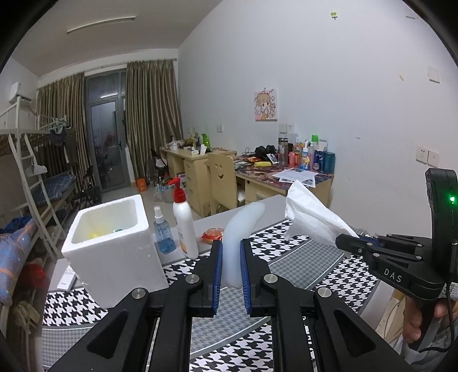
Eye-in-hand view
Does the tissue come before or after the image centre in a right-to-left scan?
(a) after
(b) before
=> b
Approaching the white pump bottle at pixel (x=185, y=226) to sweep it over to the tissue: come at it from the left or right, in camera terms?
(a) right
(b) left
=> b
Dragging the mouse pointer from the pale white foam strip to the blue spray bottle at pixel (x=163, y=232) in this image, which way would it move, left or right?
(a) left
(b) right
=> a
A shout from the camera bounces off each object. Which of the blue spray bottle at pixel (x=163, y=232) or the pale white foam strip sends its echo back quicker?
(a) the blue spray bottle
(b) the pale white foam strip
=> b
If the camera image were flipped horizontally, on which side of the blue spray bottle at pixel (x=163, y=232) would the pale white foam strip appear, right or left?
(a) left
(b) right
=> a
Towing the tissue and the blue spray bottle at pixel (x=163, y=232) away from the lens together, is the tissue the trailing one?
(a) yes
(b) no
=> a
